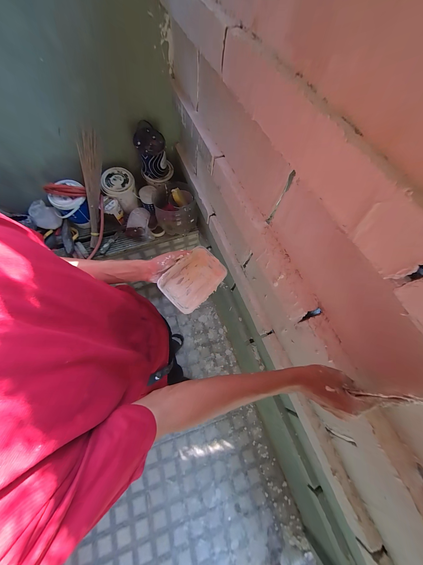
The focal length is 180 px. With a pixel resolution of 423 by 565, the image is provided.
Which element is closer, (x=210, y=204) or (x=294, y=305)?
(x=294, y=305)

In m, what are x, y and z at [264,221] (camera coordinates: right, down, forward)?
(0.160, -0.186, 0.554)

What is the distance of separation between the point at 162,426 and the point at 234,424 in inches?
48.27

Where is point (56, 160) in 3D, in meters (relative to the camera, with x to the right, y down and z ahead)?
(-0.774, -0.607, 0.908)

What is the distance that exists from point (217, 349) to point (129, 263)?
1.18 meters

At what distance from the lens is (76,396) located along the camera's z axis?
0.643 feet

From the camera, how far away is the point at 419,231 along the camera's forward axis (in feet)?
0.69

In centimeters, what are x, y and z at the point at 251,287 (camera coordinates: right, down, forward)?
(16.5, 2.2, 75.2)

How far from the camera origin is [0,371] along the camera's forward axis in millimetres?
143

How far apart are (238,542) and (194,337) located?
115.4 centimetres

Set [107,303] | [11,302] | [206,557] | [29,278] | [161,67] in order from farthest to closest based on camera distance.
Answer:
[206,557] > [161,67] > [107,303] > [29,278] > [11,302]

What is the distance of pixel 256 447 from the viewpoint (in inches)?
47.68

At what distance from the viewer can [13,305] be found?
0.17m

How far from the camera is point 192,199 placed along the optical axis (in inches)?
41.01

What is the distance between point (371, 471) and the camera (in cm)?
43.3

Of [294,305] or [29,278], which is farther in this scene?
[294,305]

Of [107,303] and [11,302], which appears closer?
[11,302]

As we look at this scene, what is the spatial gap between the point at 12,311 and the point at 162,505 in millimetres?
1591

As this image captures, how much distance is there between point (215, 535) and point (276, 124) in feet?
6.11

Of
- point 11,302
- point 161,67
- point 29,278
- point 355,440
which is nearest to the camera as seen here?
point 11,302

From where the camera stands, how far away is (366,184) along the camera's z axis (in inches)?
9.60

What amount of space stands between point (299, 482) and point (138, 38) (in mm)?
2350

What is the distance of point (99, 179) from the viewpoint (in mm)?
953
